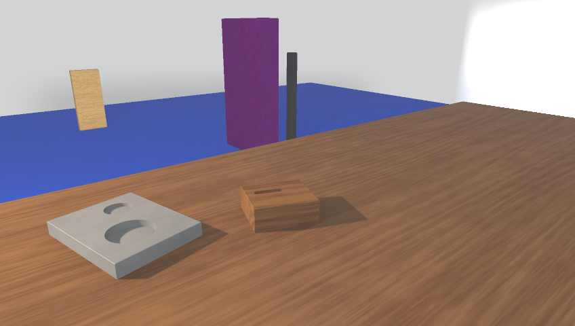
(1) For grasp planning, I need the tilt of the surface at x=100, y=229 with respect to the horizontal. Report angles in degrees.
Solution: Approx. 0°
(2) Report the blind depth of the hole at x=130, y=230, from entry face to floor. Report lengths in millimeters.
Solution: Approx. 8 millimeters
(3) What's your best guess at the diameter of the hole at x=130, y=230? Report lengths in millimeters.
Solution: Approx. 49 millimeters
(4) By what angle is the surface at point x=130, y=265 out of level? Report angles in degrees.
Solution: Approx. 90°
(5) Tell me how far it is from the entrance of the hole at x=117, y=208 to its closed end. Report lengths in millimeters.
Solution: Approx. 4 millimeters
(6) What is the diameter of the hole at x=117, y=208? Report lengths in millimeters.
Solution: Approx. 29 millimeters
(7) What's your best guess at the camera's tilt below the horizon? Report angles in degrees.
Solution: Approx. 19°
